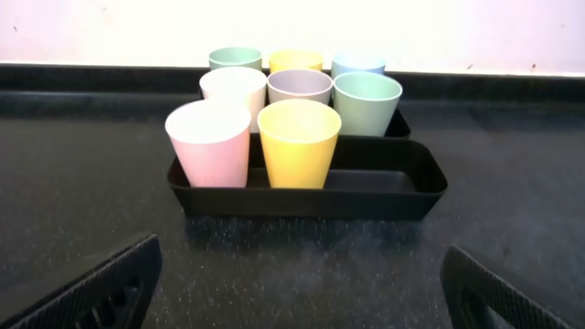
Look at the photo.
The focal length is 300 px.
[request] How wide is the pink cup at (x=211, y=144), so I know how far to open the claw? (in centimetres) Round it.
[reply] It's about 6 cm across.
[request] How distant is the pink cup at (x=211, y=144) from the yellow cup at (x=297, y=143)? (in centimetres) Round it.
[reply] approx 7 cm
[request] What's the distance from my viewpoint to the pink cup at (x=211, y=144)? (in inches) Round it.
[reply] Looks like 9 in.
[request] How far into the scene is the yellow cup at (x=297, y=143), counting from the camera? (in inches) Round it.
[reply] Estimated at 9 in.
